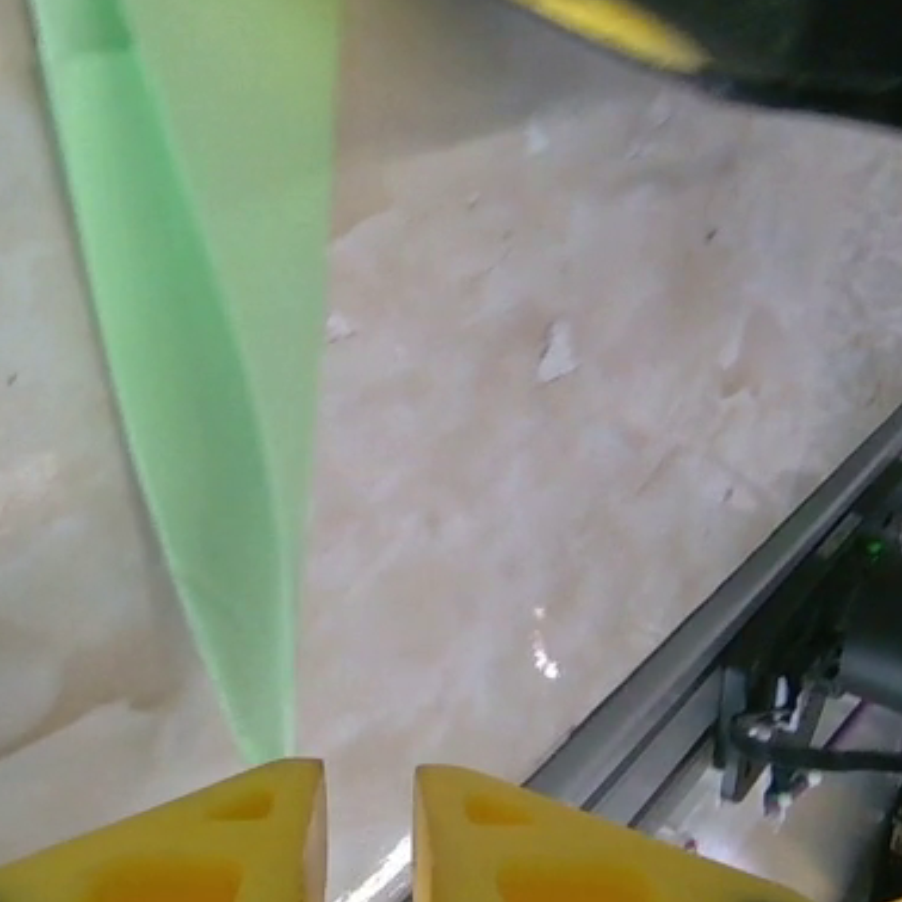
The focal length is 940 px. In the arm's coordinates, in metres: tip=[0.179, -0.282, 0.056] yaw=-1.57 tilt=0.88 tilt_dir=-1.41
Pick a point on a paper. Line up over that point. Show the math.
Paper: pixel (215, 244)
Where the gripper would land: (107, 657)
Offset right in the picture ≈ 0.020 m
Offset up in the picture ≈ 0.050 m
Picture right, in the arm's axes = (cos(yaw), sin(yaw)) = (cos(-1.57), sin(-1.57)) = (0.001, -1.000)
Picture up, in the arm's axes = (-sin(yaw), cos(yaw)) = (1.000, 0.001)
Move = offset right * picture right + offset up * picture up = 0.020 * (0.001, -1.000) + 0.050 * (1.000, 0.001) = (0.050, -0.020) m
Target = tip + move = (0.179, -0.282) + (0.050, -0.020) = (0.229, -0.302) m
Distance to move = sqrt(0.050^2 + (-0.020)^2) = 0.054 m
Already lined up (within 0.02 m)? 0.054 >= 0.02, so no
